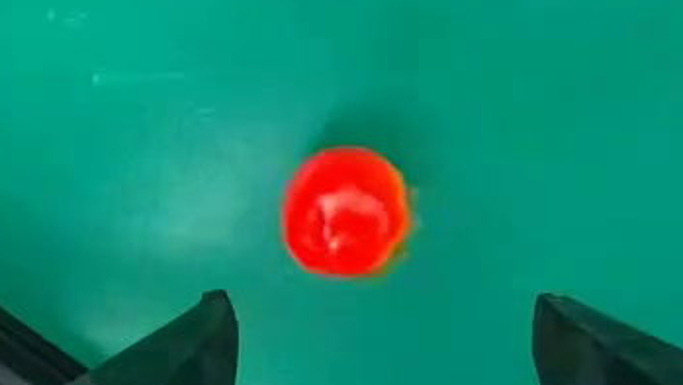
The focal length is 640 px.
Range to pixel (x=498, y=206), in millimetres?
approx. 172 millimetres
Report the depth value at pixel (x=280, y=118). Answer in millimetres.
approx. 167 millimetres
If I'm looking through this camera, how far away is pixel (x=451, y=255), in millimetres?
approx. 179 millimetres
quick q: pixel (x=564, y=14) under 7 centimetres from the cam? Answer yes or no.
no
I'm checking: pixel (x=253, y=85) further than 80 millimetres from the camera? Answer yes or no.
yes
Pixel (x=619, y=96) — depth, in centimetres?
approx. 15.8 centimetres
